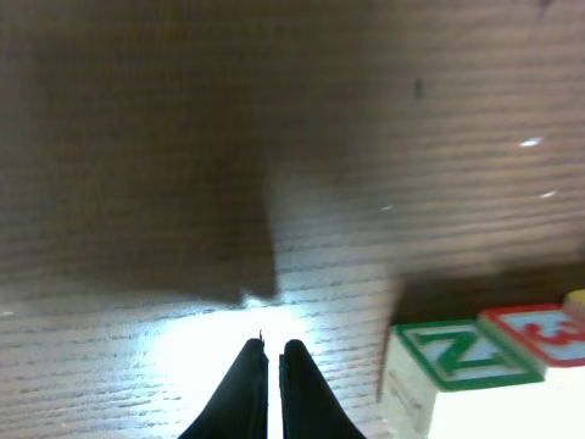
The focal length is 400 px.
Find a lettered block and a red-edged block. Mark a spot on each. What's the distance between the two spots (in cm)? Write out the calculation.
Lettered block: at (456, 395), depth: about 9.1 cm
Red-edged block: at (569, 345), depth: about 10.4 cm
Offset in the image plane: about 3.7 cm
Depth offset = 10.4 - 9.1 = 1.3 cm
Straight-line distance = sqrt(offset in the image plane^2 + depth offset^2) = sqrt(3.7^2 + 1.3^2) = 3.9 cm
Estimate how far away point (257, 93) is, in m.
0.093
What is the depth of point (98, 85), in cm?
8.7
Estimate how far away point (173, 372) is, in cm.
11.1
